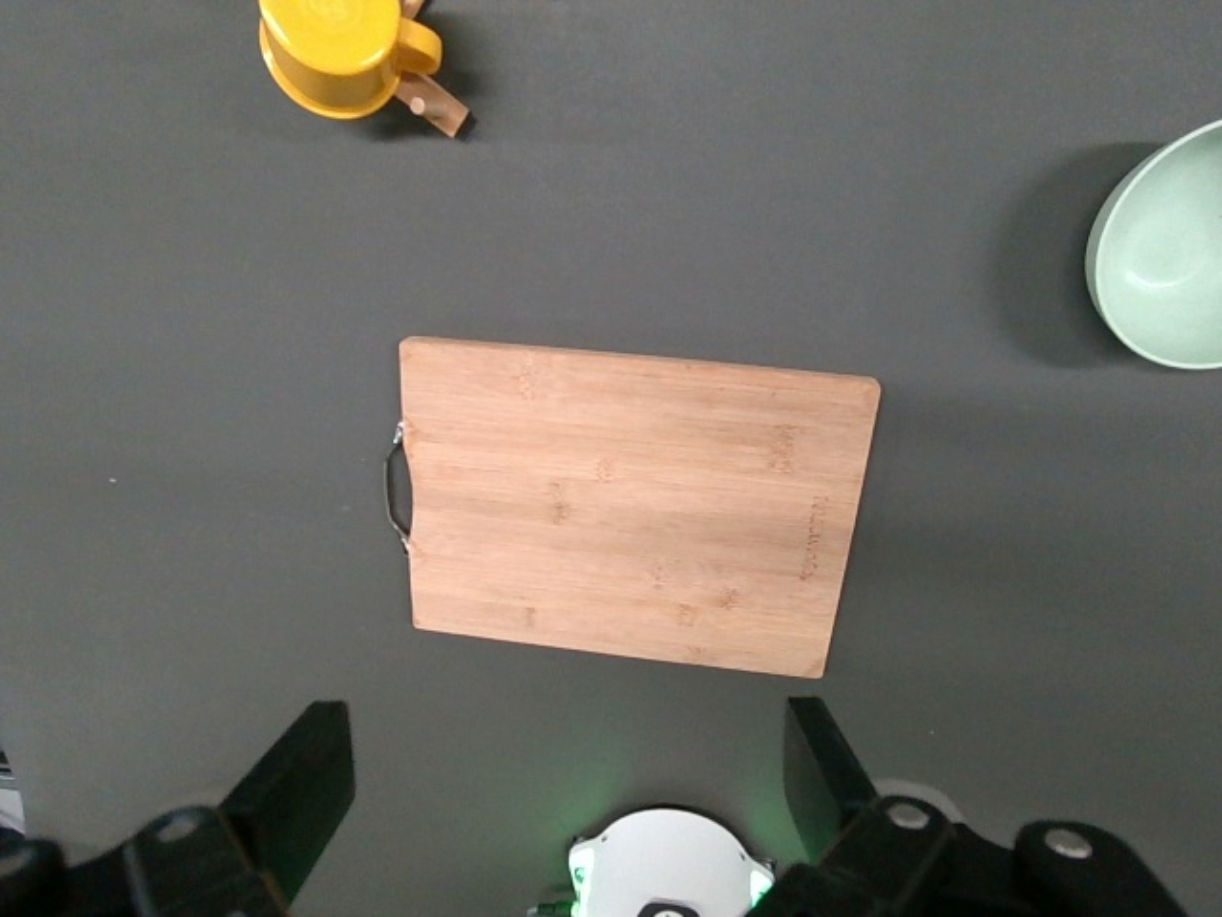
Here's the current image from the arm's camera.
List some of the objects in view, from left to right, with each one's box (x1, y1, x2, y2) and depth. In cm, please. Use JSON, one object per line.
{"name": "yellow mug", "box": [260, 0, 441, 118], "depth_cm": 37.2}
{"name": "wooden cutting board", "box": [401, 338, 880, 676], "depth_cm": 53.8}
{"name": "light green bowl", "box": [1086, 122, 1222, 369], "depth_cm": 44.4}

